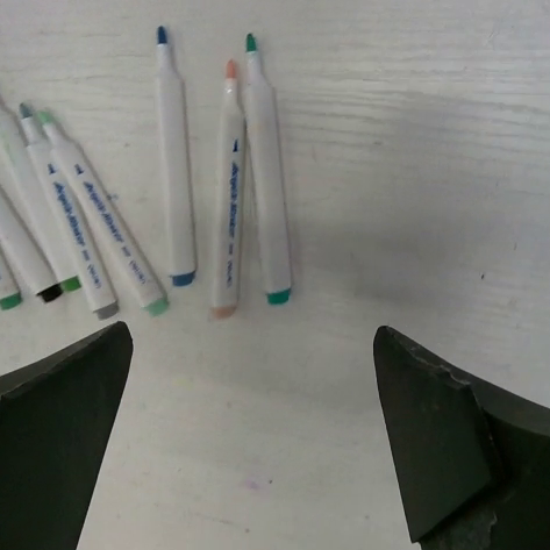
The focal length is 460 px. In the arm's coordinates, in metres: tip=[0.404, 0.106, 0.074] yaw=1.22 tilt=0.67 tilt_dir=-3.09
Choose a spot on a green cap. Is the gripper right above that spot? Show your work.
Green cap: pixel (12, 301)
Going straight down, the gripper lands at: (300, 284)
Gap right in the picture: about -0.165 m
Gap up in the picture: about -0.022 m
Picture right, in the arm's axes = (cos(yaw), sin(yaw)) = (cos(1.22), sin(1.22)) = (0.344, 0.939)
Picture up, in the arm's axes = (-sin(yaw), cos(yaw)) = (-0.939, 0.344)
Move = gap right * picture right + gap up * picture up = -0.165 * (0.344, 0.939) + (-0.022) * (-0.939, 0.344) = (-0.036, -0.163) m
Target = tip + move = (0.404, 0.106) + (-0.036, -0.163) = (0.368, -0.057) m
Length of the move = sqrt((-0.036)^2 + (-0.163)^2) = 0.167 m
Lined up (within 0.02 m)? 0.167 >= 0.02, so no
